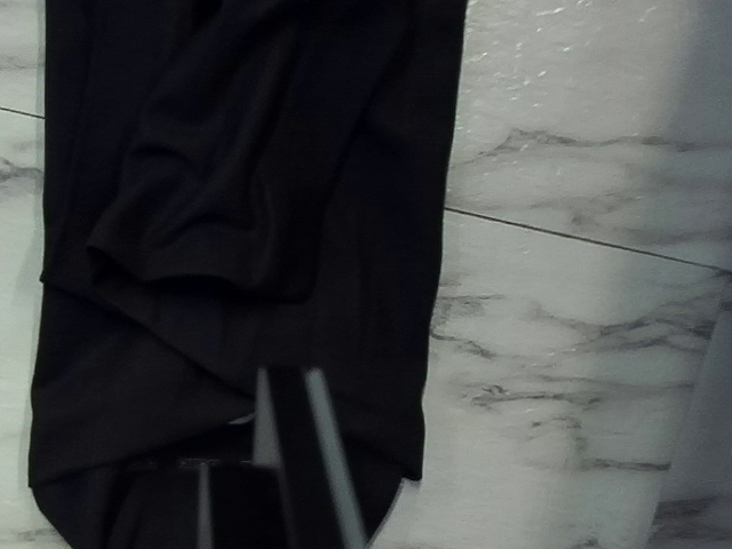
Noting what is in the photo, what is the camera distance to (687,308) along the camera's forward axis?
65.6 cm

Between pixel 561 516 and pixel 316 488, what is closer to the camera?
pixel 316 488

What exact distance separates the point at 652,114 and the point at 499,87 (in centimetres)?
8.2

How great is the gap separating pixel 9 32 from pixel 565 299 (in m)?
0.30

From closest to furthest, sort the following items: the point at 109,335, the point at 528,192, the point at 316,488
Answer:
1. the point at 316,488
2. the point at 109,335
3. the point at 528,192

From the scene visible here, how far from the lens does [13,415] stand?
53.8cm

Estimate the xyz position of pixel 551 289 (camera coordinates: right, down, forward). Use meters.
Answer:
(0.089, 0.009, 0.627)

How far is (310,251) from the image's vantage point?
1.794 ft

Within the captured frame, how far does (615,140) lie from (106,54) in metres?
0.26

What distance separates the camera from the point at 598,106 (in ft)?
2.04

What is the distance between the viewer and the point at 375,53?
0.56m

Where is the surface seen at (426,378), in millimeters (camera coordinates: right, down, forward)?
(27, 50, 593)

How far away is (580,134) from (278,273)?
17.7 cm

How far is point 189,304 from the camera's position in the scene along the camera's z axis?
52.9 centimetres

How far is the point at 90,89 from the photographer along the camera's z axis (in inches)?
20.08

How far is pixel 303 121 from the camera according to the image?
0.55 m

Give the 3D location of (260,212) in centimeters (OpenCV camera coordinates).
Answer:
(-4.7, -2.7, 52.9)

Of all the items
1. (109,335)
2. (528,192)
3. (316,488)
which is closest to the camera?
(316,488)

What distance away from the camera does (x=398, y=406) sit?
1.932ft

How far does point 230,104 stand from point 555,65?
175 mm

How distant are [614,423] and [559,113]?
0.16 meters
